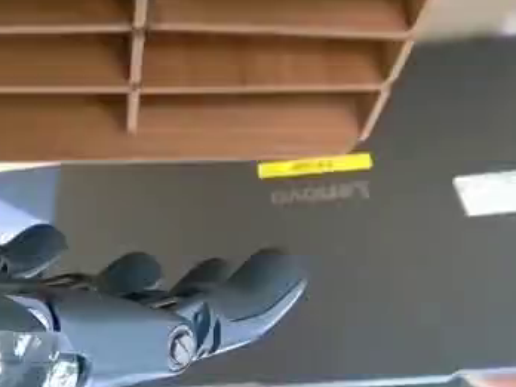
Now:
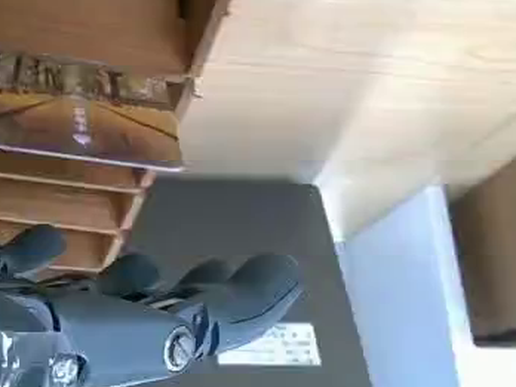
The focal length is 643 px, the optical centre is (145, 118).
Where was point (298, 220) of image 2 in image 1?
out of view
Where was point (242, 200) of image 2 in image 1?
[452, 59]
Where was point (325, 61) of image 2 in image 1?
out of view
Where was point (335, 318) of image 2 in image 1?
out of view
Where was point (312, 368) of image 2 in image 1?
out of view
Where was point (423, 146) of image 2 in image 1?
out of view
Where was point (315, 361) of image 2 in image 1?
out of view
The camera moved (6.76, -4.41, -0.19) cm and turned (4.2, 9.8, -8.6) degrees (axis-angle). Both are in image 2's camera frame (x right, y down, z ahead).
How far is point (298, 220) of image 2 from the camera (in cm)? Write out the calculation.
Same point in image 1: out of view, so can't triangulate
Estimated depth ≈ 49.1 cm
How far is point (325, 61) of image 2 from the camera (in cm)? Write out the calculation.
Same point in image 1: out of view, so can't triangulate
Estimated depth ≈ 35.2 cm
